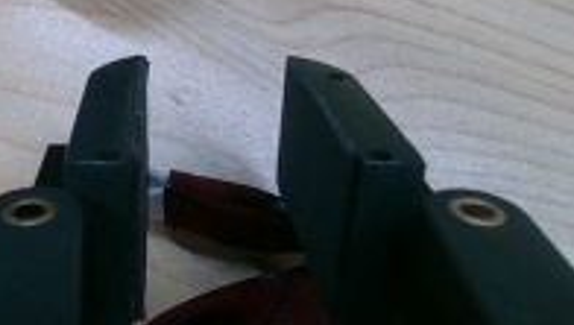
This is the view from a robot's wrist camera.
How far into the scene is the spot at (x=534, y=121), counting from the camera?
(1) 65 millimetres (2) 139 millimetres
2

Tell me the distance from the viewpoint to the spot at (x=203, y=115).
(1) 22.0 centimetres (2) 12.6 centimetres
2

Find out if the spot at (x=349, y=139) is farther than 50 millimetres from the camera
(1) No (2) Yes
2

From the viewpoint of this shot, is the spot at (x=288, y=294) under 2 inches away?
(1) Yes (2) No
2

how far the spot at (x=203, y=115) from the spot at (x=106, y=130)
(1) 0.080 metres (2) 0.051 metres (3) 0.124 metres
2

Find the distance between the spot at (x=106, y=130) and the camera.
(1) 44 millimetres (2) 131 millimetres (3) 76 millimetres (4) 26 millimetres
3

